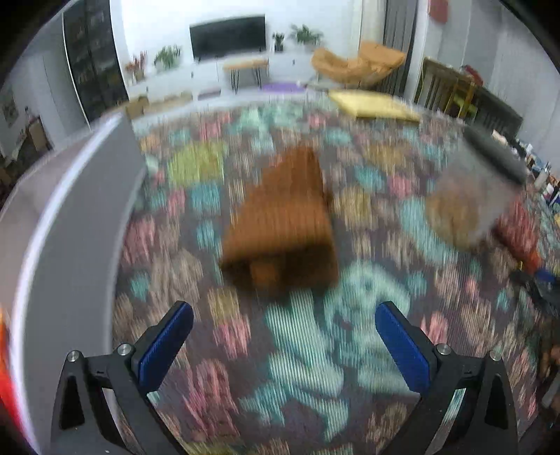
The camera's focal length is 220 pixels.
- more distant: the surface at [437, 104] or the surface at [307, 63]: the surface at [307, 63]
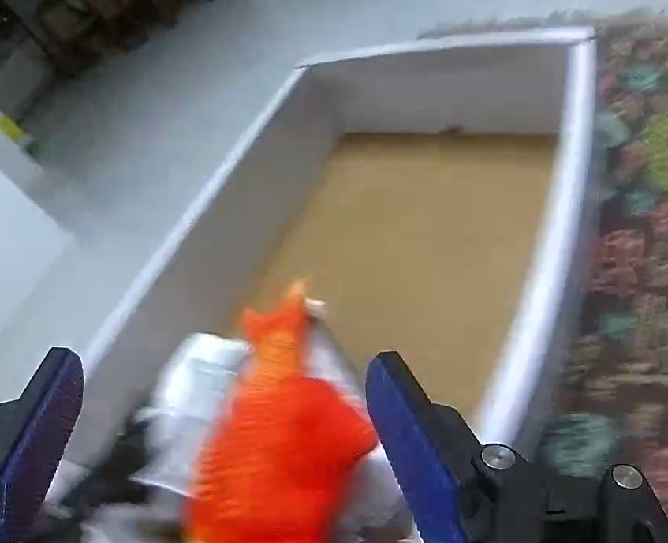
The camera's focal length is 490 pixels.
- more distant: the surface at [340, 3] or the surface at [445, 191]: the surface at [340, 3]
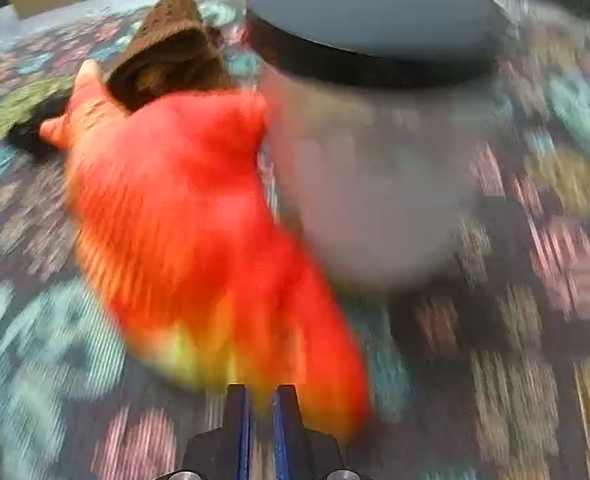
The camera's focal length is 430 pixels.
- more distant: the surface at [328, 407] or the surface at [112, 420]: the surface at [112, 420]
